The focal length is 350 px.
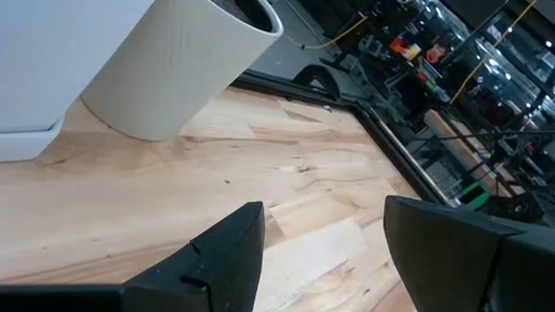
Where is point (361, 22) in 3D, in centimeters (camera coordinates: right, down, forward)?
(75.3, -119.6, 311.1)

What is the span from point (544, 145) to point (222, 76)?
6.288 ft

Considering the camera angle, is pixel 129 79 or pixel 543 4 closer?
pixel 129 79

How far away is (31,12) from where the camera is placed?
14.0 centimetres

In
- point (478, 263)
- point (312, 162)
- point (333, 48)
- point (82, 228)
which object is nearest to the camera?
point (478, 263)

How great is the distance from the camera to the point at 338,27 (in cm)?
322.2

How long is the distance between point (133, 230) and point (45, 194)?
2.11 inches

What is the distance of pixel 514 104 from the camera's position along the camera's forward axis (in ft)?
8.68

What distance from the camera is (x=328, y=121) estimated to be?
583mm

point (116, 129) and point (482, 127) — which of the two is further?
point (482, 127)

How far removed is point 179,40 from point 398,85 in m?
2.81

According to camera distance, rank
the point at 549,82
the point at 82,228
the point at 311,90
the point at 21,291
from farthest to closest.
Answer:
the point at 549,82, the point at 311,90, the point at 82,228, the point at 21,291

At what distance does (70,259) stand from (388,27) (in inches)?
129.19

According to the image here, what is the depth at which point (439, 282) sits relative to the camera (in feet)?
0.24

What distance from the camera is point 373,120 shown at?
701mm

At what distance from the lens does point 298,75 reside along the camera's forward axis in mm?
634

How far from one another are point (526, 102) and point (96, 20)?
3161 mm

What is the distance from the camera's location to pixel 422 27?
2.93 m

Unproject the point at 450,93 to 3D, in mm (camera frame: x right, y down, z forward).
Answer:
(1419, -513, 2820)

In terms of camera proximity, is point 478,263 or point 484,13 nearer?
point 478,263

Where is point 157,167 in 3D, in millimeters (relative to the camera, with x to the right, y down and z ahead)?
(-94, 9, 281)

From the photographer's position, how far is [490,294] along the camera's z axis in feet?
0.19
